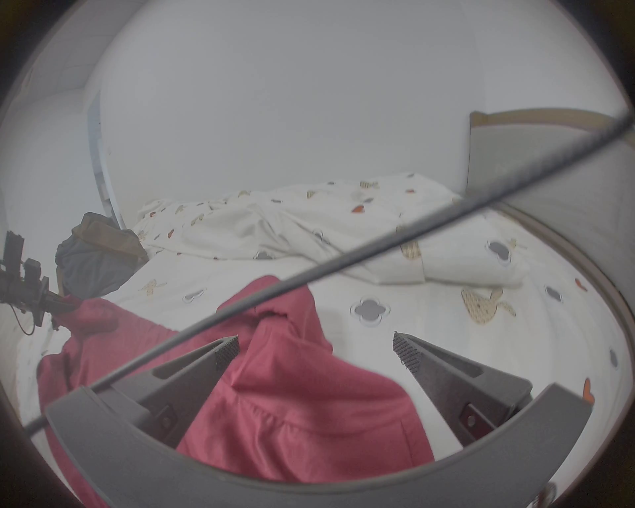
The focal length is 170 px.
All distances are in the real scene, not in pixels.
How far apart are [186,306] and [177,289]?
0.249ft

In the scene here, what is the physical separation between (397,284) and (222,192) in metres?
1.023

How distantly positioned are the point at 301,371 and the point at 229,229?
0.374 metres

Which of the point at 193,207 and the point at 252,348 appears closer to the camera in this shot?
the point at 252,348

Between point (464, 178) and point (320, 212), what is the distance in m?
0.875

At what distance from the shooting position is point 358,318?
0.193 meters

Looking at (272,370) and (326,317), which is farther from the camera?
(326,317)

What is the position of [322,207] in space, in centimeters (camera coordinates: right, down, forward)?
(1.5, -12.3, 43.9)

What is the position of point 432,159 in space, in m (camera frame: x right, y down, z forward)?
(0.549, -0.449, 0.656)

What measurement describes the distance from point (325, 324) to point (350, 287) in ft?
0.230

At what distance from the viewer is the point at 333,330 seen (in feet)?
0.601

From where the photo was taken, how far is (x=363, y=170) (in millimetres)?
733

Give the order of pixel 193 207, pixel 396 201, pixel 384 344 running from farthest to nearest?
pixel 193 207
pixel 396 201
pixel 384 344

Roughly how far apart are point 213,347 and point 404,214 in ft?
1.153

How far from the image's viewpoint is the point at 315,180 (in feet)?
2.583

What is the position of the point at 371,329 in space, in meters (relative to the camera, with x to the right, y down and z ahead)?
(0.060, 0.082, 0.176)

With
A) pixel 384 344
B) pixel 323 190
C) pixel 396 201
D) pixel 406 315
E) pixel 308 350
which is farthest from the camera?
pixel 323 190

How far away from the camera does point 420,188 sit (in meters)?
0.454

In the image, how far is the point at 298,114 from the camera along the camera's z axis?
2.120ft

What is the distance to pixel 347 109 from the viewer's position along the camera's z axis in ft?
2.005

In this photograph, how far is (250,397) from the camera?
0.368 ft

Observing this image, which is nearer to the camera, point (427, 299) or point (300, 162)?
point (427, 299)

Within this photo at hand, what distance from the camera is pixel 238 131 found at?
70.9cm
